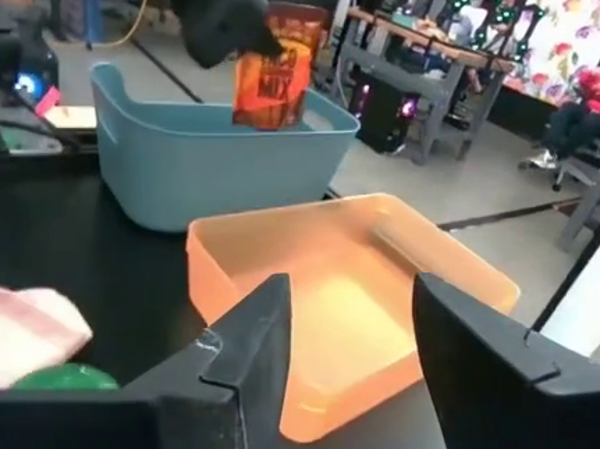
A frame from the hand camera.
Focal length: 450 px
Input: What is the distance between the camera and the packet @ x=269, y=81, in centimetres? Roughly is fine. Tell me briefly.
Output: The packet @ x=269, y=81 lies at roughly 43 centimeters from the camera.
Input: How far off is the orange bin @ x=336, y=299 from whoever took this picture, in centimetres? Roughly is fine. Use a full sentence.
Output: The image puts the orange bin @ x=336, y=299 at a depth of 44 centimeters.
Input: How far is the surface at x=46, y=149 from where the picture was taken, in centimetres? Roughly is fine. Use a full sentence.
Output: Looking through the camera, the surface at x=46, y=149 is about 50 centimeters away.
